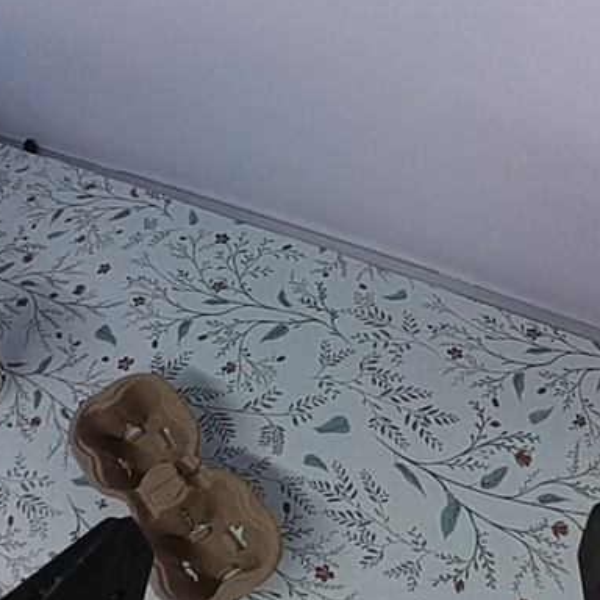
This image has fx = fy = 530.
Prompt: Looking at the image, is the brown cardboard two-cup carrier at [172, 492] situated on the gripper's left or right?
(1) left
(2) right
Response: (1) left

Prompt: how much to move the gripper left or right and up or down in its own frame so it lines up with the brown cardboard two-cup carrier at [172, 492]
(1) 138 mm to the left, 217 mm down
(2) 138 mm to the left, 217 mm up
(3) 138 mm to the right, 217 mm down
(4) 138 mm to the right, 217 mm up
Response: (1) 138 mm to the left, 217 mm down

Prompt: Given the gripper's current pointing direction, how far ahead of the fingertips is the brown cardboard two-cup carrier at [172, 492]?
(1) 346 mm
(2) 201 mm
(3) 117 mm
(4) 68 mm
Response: (2) 201 mm

